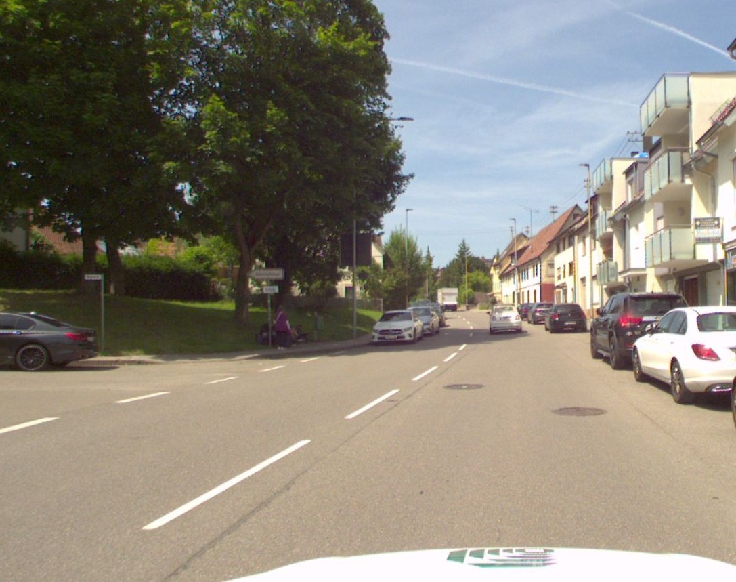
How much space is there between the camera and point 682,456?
6.04m

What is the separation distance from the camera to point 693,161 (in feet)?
70.3

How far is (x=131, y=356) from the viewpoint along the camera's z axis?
2231 cm

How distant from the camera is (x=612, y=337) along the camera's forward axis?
562 inches

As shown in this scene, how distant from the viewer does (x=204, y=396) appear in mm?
12588

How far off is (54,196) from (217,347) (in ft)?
31.4

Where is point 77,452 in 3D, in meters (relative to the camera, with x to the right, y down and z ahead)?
(-3.06, 1.74, 7.89)

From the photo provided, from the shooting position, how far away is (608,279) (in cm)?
3424

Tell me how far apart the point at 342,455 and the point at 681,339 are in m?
5.44

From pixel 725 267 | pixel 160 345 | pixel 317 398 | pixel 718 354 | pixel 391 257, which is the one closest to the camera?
pixel 718 354

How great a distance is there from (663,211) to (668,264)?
132 inches

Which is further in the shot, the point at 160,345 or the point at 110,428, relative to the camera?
the point at 160,345

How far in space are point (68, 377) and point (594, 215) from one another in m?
36.6

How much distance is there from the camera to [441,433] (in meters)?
7.93

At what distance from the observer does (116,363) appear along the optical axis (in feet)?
67.9

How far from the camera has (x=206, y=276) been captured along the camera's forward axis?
41.5 meters

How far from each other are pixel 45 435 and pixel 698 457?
7691mm

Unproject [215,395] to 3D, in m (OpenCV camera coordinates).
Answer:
(-2.61, 1.87, 12.59)

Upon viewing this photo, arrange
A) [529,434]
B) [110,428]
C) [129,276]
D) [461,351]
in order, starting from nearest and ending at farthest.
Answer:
[529,434] < [110,428] < [461,351] < [129,276]

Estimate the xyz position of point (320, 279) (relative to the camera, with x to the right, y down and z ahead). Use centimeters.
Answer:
(-260, -69, 4303)

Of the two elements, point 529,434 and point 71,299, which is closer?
point 529,434

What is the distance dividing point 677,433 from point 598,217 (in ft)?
106

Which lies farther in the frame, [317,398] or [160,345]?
[160,345]
